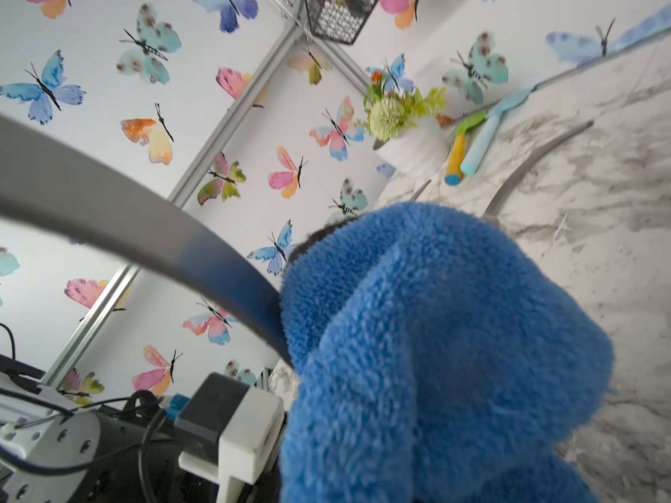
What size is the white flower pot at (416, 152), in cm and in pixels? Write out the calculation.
Real span ≈ 11.0 cm
Edges: (392, 165), (443, 135)
Apparent span = √((443 - 392)² + (165 - 135)²) = 59 px
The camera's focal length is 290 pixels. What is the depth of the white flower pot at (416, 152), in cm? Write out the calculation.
Depth = focal length · real span / apparent span = 290 · 11.0 / 59 = 54.1 cm
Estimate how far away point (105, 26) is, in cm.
59.5
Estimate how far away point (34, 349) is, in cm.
60.7
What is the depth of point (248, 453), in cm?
13.5
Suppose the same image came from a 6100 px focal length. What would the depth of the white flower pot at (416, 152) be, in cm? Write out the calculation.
Depth = focal length · real span / apparent span = 6100 · 11.0 / 59 = 1137.3 cm
